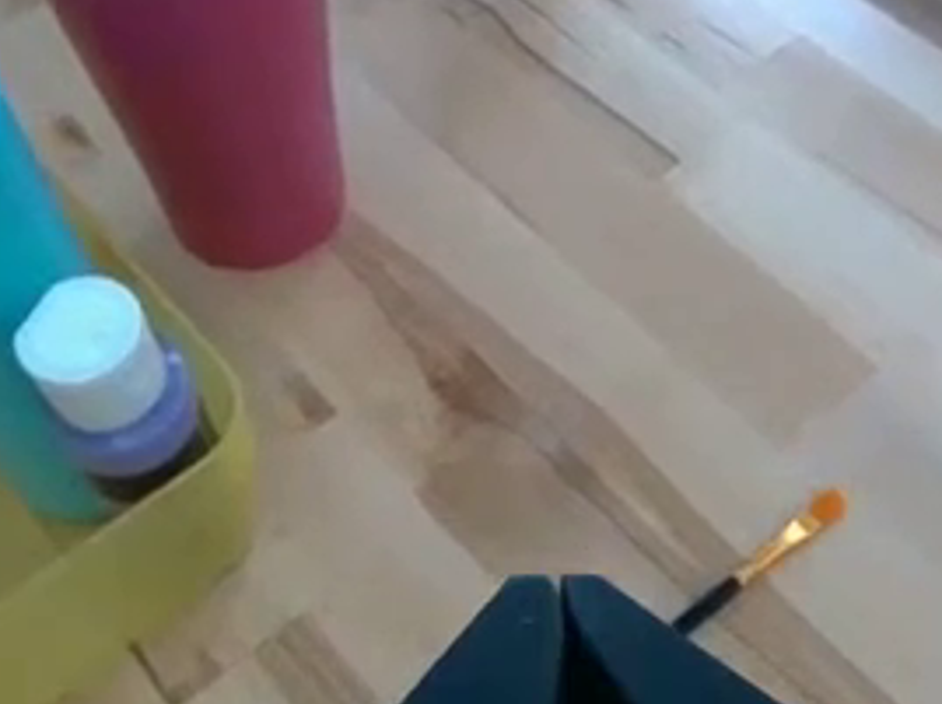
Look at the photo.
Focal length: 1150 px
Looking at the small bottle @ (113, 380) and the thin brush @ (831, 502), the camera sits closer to the small bottle.
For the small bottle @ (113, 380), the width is 3 cm.
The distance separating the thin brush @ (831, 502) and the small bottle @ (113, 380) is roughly 20 cm.
